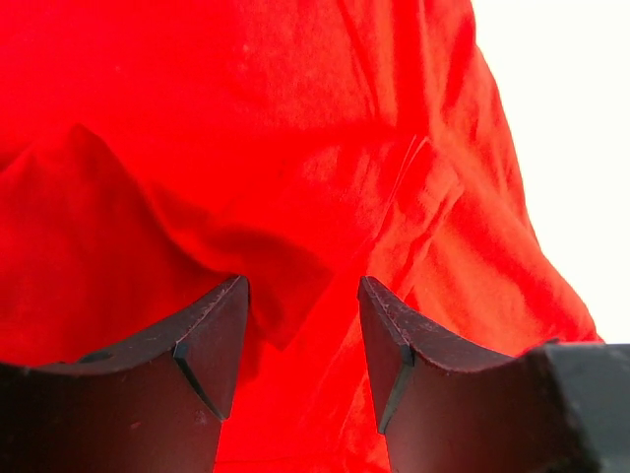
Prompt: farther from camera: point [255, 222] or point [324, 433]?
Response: point [324, 433]

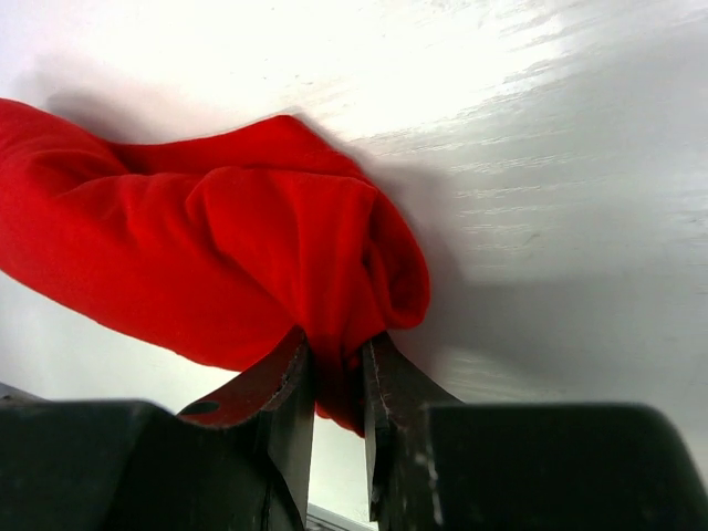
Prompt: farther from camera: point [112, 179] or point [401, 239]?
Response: point [112, 179]

